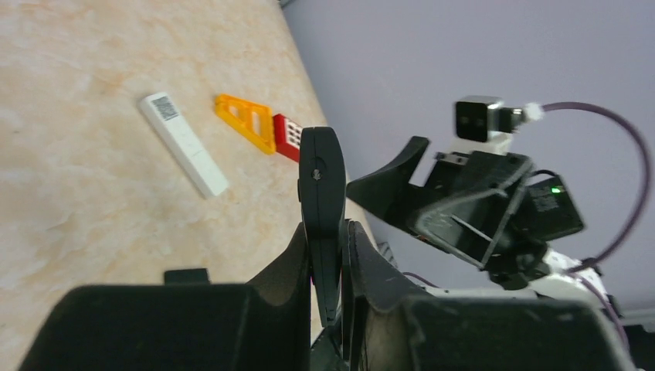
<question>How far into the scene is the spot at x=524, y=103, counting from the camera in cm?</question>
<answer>The spot at x=524, y=103 sits about 73.6 centimetres away.</answer>
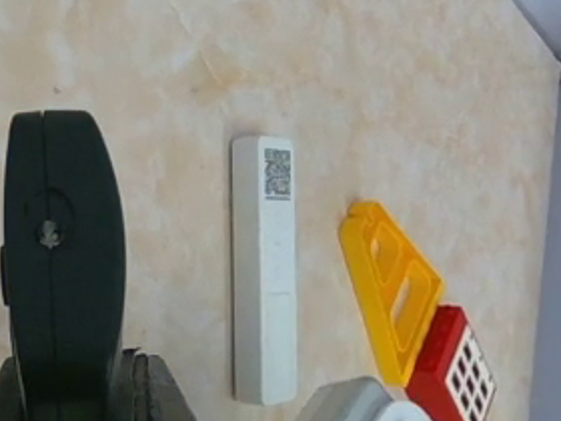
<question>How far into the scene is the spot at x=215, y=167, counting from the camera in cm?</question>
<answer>The spot at x=215, y=167 sits about 48.4 centimetres away.</answer>
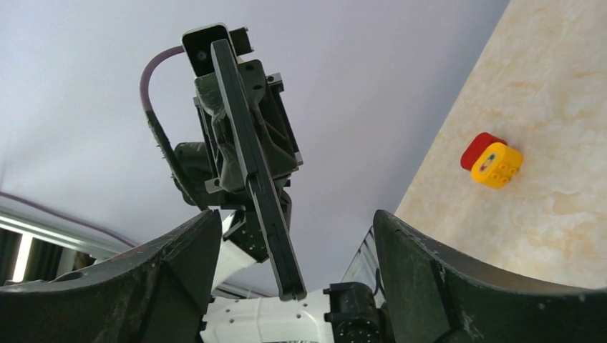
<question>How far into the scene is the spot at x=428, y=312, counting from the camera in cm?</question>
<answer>The spot at x=428, y=312 sits about 8.5 centimetres away.</answer>
